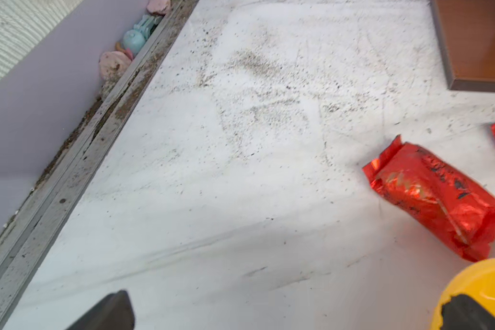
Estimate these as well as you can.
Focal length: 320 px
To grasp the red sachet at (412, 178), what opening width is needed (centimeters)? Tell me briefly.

Somewhere near 4.8 centimeters.

